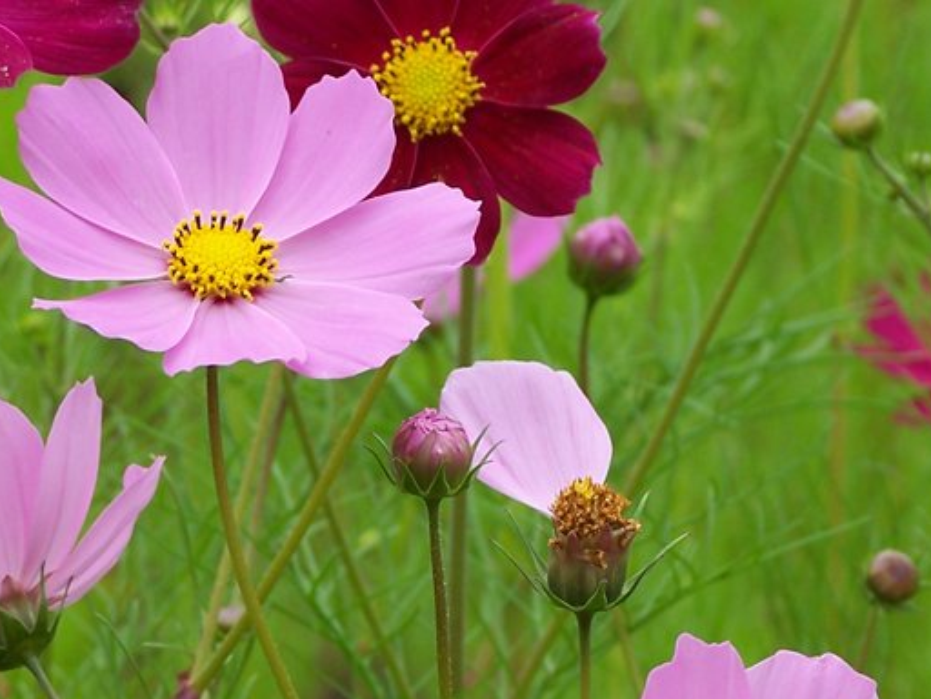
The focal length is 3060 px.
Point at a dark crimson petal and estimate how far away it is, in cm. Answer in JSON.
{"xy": [533, 155], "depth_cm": 52.1}
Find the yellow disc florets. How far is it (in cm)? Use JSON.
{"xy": [428, 82], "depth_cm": 51.5}
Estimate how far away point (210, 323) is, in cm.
45.9
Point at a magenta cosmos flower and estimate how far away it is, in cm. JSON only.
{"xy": [233, 213], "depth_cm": 48.5}
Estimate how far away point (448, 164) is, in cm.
51.6
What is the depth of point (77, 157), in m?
0.47
